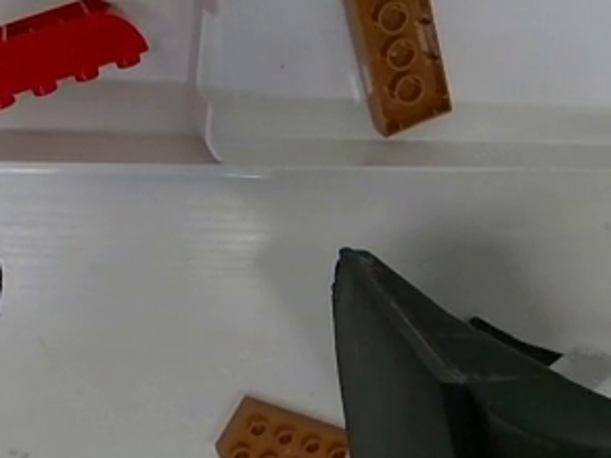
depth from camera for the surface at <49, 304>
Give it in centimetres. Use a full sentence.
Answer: The camera is separated from the surface at <49, 304> by 34.8 centimetres.
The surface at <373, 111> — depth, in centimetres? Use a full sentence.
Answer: The distance from the camera to the surface at <373, 111> is 35.1 centimetres.
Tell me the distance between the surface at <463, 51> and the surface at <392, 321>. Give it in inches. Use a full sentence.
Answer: Between the surface at <463, 51> and the surface at <392, 321>, the distance is 10.8 inches.
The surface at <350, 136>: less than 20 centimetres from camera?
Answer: no
